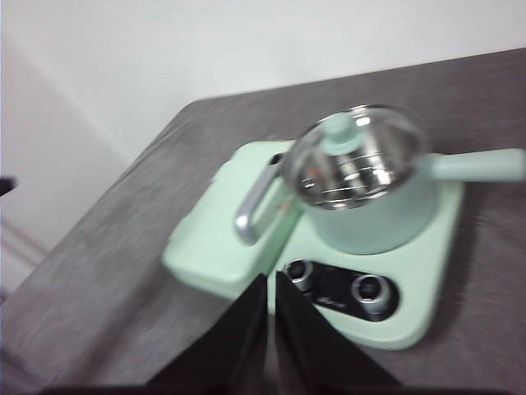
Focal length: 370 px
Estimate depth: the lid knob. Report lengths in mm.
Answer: 381 mm
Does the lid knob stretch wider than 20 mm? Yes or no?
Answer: yes
